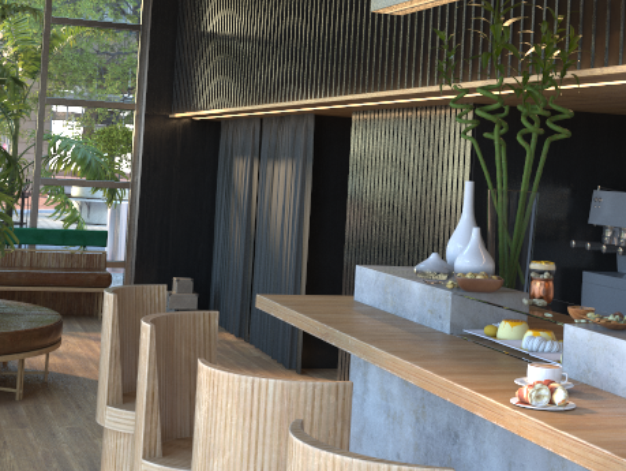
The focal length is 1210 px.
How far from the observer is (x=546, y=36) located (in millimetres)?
4585

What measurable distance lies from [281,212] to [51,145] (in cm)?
335

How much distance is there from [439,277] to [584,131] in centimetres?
280

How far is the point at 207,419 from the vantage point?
3035 mm

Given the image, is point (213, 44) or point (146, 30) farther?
point (146, 30)

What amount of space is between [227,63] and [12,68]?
9.61ft

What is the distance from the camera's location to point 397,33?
21.6ft

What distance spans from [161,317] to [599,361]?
1.40 metres

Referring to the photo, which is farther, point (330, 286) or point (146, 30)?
point (146, 30)

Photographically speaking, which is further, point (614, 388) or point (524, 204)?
point (524, 204)

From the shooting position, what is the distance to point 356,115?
8639mm

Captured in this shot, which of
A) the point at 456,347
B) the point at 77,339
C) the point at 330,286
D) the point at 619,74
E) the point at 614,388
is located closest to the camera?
the point at 614,388

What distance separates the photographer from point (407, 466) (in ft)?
7.01

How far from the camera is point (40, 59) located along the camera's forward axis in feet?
40.1

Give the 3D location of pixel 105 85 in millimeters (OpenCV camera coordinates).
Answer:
(-2128, -1546, 12452)

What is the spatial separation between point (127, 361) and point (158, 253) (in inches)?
307

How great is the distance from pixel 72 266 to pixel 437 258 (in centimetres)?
822

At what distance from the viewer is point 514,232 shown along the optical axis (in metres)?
4.62

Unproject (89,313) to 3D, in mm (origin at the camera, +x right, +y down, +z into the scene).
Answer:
(-2236, 763, 12402)

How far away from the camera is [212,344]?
13.5 ft

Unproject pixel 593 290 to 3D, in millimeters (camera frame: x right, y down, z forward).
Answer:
(1584, 305, 6816)

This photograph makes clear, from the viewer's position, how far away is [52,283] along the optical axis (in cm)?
1178

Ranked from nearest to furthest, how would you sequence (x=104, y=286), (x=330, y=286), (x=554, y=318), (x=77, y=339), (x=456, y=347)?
(x=554, y=318), (x=456, y=347), (x=330, y=286), (x=77, y=339), (x=104, y=286)
